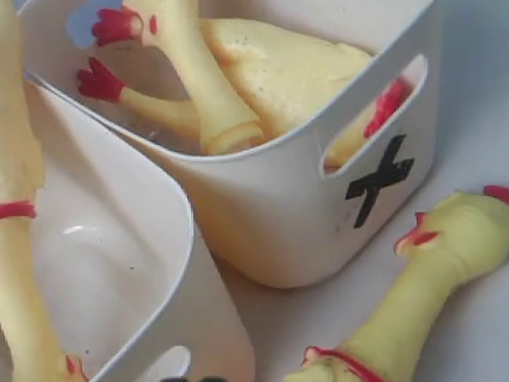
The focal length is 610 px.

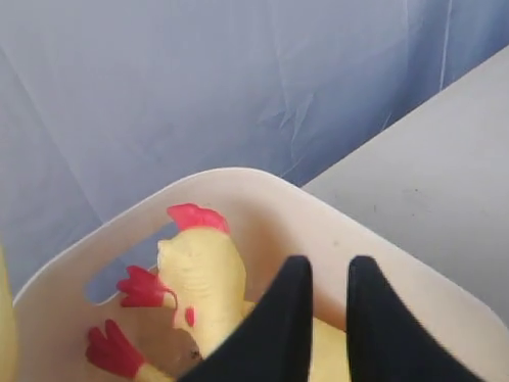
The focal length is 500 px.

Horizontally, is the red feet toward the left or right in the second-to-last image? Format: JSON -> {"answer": "left"}
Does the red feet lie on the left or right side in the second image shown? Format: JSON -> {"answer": "left"}
